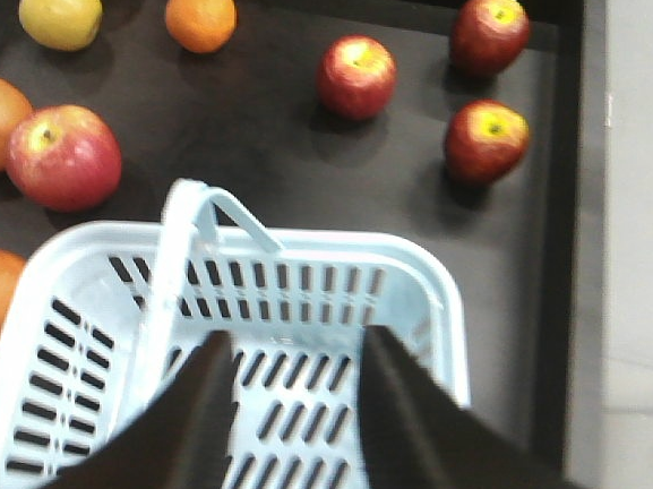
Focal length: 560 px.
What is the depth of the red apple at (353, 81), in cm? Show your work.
Physical span ≈ 7.8 cm
Opposite edges: (338, 113), (374, 40)
Span in pixels = √((374 − 338)² + (113 − 40)²) = 81 px
Depth = focal length × physical span ÷ span in pixels = 560 × 7.8 ÷ 81 = 53.9 cm
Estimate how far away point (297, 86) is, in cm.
61.9
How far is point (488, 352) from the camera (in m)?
0.475
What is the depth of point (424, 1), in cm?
66.8
